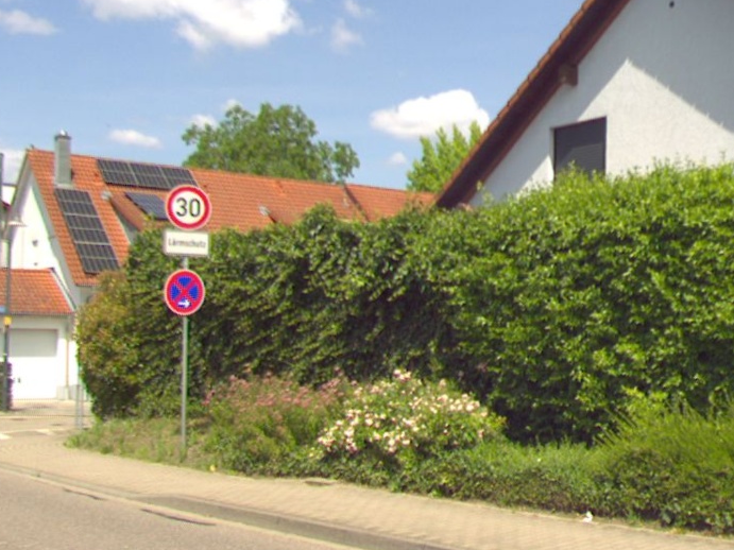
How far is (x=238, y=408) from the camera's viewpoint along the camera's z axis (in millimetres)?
13835

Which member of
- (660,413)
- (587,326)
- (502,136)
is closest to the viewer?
(660,413)

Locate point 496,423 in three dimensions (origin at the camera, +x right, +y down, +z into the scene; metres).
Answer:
(1.32, 1.46, 10.64)

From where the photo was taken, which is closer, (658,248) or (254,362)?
(658,248)

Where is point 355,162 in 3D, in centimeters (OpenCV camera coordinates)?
(-61, -808, 8062)

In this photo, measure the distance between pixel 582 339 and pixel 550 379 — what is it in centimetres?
68

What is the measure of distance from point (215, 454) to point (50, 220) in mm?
24563

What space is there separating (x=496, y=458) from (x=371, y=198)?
118 feet

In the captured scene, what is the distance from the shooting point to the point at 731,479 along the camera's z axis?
310 inches

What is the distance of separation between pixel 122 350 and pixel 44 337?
17.3 metres

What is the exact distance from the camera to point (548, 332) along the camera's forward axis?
10.4 metres

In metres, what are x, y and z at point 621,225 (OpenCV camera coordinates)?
(2.37, -0.46, 9.65)

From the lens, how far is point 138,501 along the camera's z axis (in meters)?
11.7

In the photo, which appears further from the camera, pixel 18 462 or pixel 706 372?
pixel 18 462

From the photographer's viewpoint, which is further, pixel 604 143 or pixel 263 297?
pixel 604 143

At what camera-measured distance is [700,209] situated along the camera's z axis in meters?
9.18

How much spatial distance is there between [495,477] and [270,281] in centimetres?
636

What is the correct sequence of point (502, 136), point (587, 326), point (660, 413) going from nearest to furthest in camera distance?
point (660, 413)
point (587, 326)
point (502, 136)

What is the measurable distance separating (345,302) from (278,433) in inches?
73.9

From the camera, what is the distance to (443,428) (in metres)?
10.3

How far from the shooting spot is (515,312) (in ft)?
35.4

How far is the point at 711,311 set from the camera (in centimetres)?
896

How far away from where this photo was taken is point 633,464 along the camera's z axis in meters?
8.36
